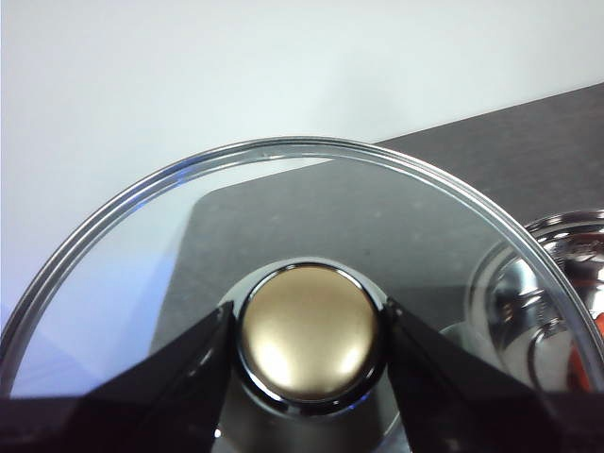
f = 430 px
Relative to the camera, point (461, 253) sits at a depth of 21.3 in.
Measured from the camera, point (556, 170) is 25.9 in away.
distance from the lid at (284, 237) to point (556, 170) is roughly 17.2 in
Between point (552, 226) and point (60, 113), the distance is 29.9 in.
